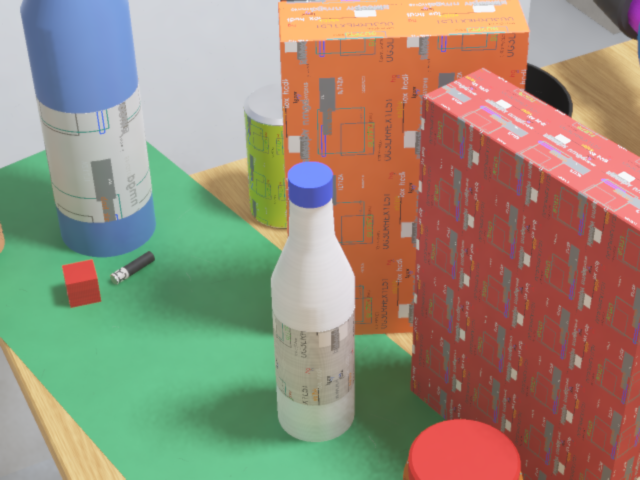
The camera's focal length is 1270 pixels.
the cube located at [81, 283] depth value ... 1.085 m
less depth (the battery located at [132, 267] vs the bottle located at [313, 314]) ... the bottle
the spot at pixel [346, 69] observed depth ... 0.902 m
